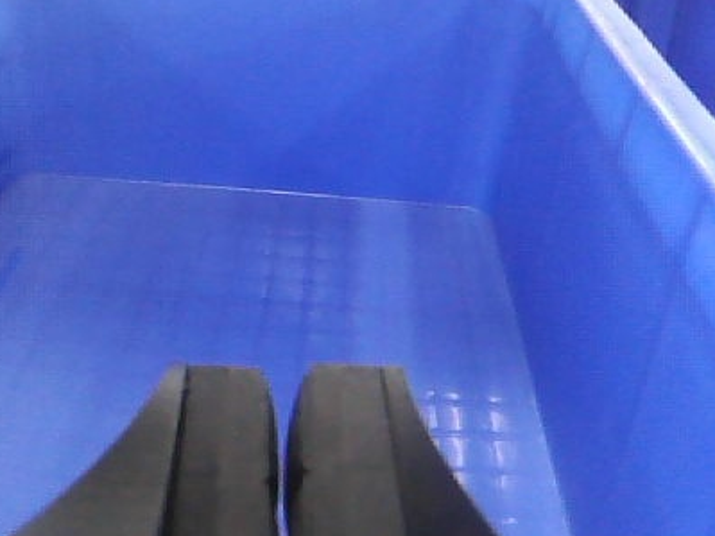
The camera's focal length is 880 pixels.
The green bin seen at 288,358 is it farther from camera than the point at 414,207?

This image doesn't seem to have a green bin in it.

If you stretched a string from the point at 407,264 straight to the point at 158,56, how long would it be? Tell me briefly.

Close to 0.182 m.

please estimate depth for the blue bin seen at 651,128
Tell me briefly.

Looks like 0.297 m.

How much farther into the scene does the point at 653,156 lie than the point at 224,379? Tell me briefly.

The gap is 0.182 m.

